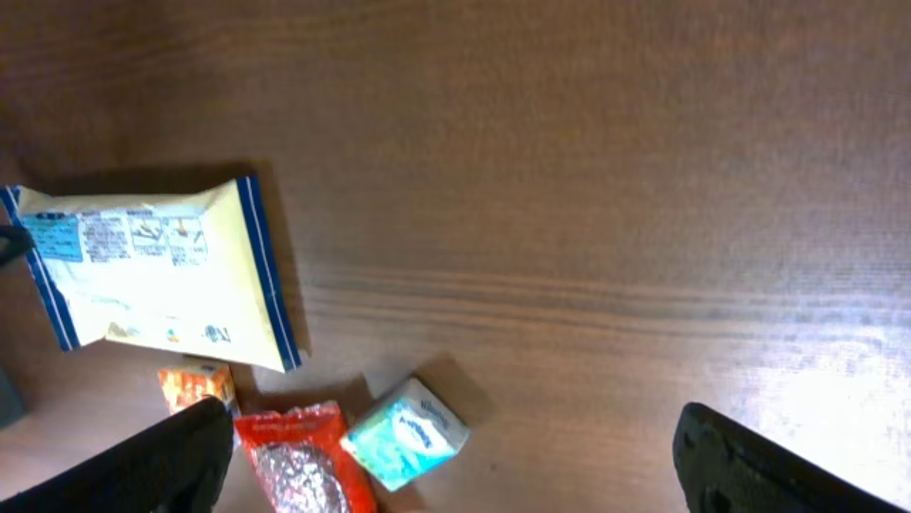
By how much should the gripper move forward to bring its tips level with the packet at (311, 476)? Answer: The fingertips would come level with the packet at (311, 476) after a forward move of 6.4 inches.
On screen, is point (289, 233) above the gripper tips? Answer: Yes.
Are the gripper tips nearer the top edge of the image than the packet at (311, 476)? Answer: Yes.
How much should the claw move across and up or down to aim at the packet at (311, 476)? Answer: In the plane perpendicular to the gripper's axis, the tool must move to align with the packet at (311, 476) by 4.0 inches left and 8.3 inches down.
